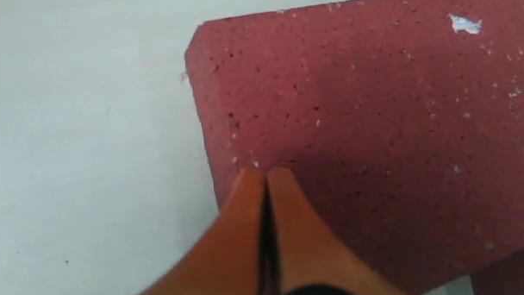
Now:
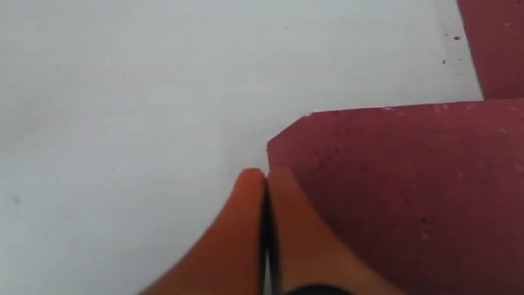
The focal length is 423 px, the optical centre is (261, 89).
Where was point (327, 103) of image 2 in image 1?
out of view
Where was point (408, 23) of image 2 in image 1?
out of view
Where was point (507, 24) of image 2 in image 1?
out of view
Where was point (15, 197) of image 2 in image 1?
out of view
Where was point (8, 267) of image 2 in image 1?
out of view
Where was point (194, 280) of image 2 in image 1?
on the gripper
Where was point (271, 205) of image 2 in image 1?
on the gripper
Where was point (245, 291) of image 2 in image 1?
on the gripper
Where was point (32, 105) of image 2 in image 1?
out of view
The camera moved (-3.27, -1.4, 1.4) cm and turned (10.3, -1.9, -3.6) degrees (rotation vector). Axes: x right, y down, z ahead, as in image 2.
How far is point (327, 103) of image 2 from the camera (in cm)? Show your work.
Same point in image 1: out of view, so can't triangulate
Depth: about 21.0 cm
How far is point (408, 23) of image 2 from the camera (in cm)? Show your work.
Same point in image 1: out of view, so can't triangulate
Depth: about 24.3 cm
